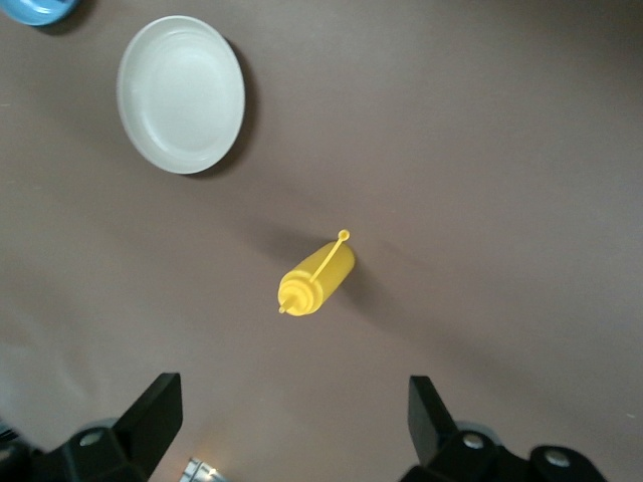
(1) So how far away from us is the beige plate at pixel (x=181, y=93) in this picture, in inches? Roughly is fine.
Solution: around 21 inches
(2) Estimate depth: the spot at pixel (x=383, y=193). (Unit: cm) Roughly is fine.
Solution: around 48 centimeters
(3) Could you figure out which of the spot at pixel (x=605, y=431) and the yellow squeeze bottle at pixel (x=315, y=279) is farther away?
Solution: the spot at pixel (x=605, y=431)
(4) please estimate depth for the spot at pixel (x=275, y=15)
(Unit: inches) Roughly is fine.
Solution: around 19 inches
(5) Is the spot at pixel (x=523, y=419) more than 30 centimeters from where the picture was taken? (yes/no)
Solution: yes
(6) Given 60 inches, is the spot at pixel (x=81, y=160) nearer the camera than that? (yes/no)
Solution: yes
